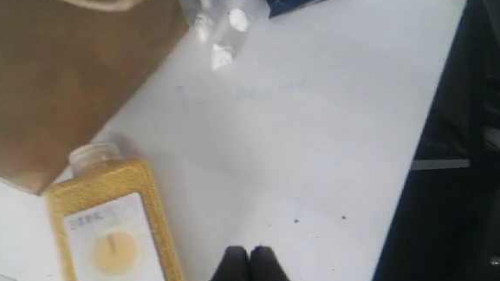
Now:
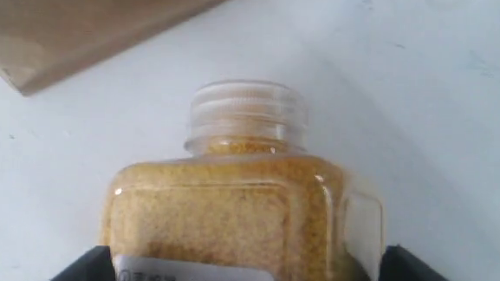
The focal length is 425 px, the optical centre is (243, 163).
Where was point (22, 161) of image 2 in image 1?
[49, 225]
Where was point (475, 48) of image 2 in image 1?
[239, 88]
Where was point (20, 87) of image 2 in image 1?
[36, 192]
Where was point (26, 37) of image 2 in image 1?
[32, 171]
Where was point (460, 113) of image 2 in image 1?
[242, 121]
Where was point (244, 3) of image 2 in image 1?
[123, 113]
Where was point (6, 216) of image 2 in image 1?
[51, 250]
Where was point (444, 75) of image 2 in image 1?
[228, 107]
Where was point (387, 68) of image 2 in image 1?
[200, 114]
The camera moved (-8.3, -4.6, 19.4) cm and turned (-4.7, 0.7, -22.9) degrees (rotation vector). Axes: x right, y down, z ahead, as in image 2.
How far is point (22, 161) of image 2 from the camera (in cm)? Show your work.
Match in image 1: (49, 225)
Lens distortion: small
Corrected for the turn = (49, 225) rotated by (4.7, -0.7, 22.9) degrees = (41, 109)
Parallax in y = 109 − 161 = -52 px
Pixels from centre = 109 − 163 = -54 px
Depth = (focal length × move down − pixels from centre × move ahead) ÷ parallax = (425 × (-4.6) − (-54) × 19.4) ÷ (-52) = (-1955 − (-1047.6)) ÷ (-52) = -907.4 ÷ (-52) = 17.4 cm
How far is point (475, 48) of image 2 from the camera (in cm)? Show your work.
Match in image 1: (239, 88)
Lens distortion: small
Corrected for the turn = (239, 88) rotated by (4.7, -0.7, 22.9) degrees = (271, 56)
Parallax in x = 271 − 475 = -204 px
Pixels from centre = 271 − 243 = 28 px
Depth = (focal length × move right − pixels from centre × move ahead) ÷ parallax = (425 × (-8.3) − 28 × 19.4) ÷ (-204) = (-3527.5 − 543.2) ÷ (-204) = -4070.7 ÷ (-204) = 20.0 cm
